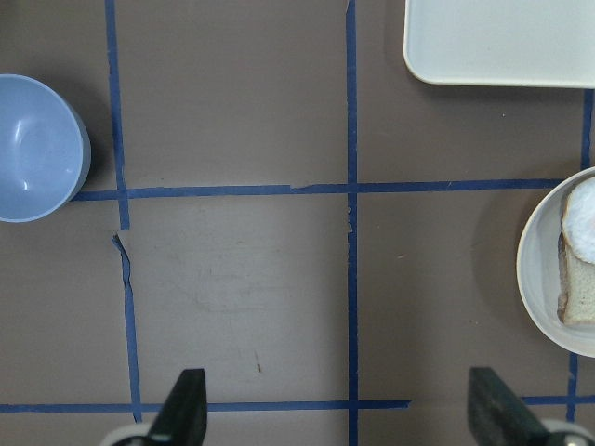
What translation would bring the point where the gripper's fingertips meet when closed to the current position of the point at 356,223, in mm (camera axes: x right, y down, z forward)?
(47, -59, 291)

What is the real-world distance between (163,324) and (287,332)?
13.5 cm

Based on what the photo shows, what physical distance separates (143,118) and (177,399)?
0.37m

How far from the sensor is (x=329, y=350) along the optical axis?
468mm

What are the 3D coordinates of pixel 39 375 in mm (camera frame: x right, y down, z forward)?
(-287, 167, 473)

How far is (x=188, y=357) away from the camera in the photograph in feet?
1.54

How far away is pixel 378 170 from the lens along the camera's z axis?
1.459 feet

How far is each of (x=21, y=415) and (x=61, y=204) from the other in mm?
260

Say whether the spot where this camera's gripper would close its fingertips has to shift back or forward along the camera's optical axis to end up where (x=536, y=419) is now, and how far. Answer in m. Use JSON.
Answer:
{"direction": "back", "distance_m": 0.047}

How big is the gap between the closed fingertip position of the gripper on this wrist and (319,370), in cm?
32.6

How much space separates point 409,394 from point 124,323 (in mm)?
320

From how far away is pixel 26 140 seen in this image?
0.44 m

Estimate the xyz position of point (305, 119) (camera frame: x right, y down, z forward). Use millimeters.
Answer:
(6, -107, 439)

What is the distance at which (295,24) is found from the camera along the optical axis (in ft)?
1.41

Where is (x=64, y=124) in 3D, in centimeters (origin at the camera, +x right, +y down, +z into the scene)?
(-23.5, -10.0, 42.9)

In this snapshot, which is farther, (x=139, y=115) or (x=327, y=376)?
(x=327, y=376)

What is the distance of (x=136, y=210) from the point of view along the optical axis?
1.480 feet

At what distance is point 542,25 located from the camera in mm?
425

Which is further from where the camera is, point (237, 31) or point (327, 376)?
point (327, 376)

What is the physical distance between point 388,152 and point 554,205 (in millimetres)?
175

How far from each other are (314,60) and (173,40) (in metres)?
0.14

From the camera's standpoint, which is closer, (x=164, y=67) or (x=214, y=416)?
(x=164, y=67)

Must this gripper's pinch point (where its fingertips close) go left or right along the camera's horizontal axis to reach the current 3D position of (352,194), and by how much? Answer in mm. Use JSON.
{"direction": "right", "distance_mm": 42}

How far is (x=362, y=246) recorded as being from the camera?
1.490 ft

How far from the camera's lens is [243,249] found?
0.46m
